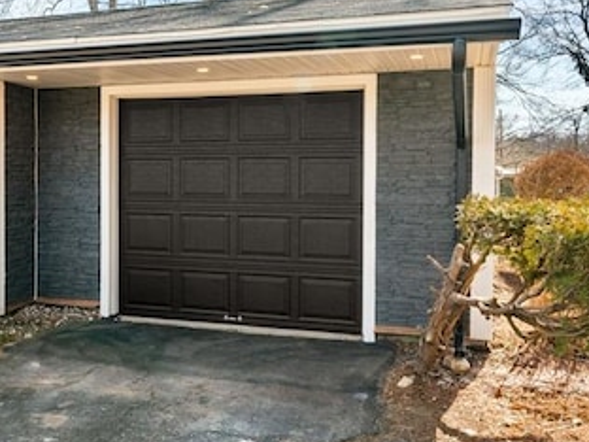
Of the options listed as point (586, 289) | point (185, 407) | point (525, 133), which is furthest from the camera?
point (525, 133)

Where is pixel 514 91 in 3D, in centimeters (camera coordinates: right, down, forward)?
(515, -306, 1523)

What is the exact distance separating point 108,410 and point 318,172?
110 inches

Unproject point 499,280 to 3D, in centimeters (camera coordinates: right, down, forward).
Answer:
(282, 81, 909)

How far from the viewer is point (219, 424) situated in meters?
3.88

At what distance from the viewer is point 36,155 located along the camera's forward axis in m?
6.47

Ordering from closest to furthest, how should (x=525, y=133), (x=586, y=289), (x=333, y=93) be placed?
(x=586, y=289) < (x=333, y=93) < (x=525, y=133)

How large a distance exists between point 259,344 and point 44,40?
3.20m

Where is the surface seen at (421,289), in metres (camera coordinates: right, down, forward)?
(1.09, 0.59, 5.62)

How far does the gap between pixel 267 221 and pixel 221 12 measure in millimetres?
2110

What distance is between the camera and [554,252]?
3472 mm

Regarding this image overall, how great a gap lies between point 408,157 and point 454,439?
256cm

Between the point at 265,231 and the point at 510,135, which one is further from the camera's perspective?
the point at 510,135

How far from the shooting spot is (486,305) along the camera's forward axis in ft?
13.6

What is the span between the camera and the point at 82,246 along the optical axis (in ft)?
21.1

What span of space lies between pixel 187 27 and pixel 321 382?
10.0ft

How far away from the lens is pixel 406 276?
5.63m

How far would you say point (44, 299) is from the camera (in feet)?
21.6

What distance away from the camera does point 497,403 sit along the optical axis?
4.26m

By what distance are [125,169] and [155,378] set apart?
245cm

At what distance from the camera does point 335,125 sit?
579 cm

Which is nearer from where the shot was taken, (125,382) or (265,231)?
(125,382)

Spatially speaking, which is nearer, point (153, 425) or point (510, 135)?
point (153, 425)
